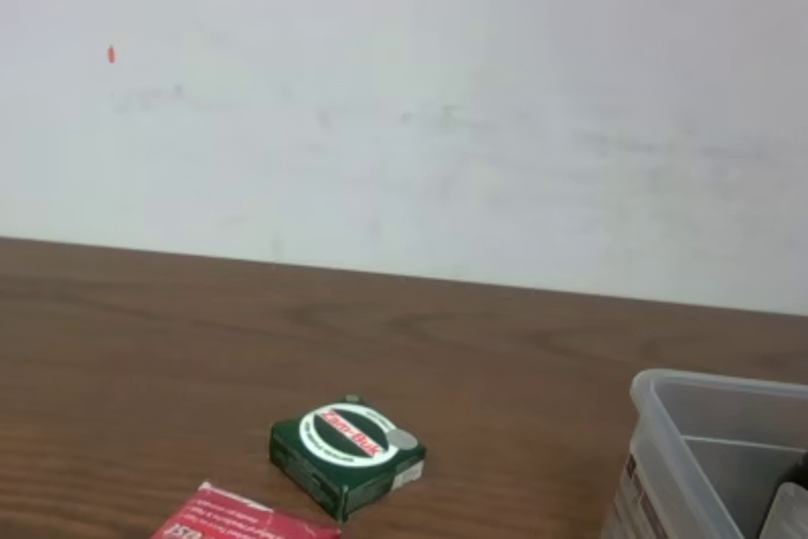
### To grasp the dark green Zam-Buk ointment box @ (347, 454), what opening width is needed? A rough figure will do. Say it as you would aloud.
sixty-three millimetres

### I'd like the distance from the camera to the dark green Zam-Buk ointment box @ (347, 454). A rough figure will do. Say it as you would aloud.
three hundred forty-seven millimetres

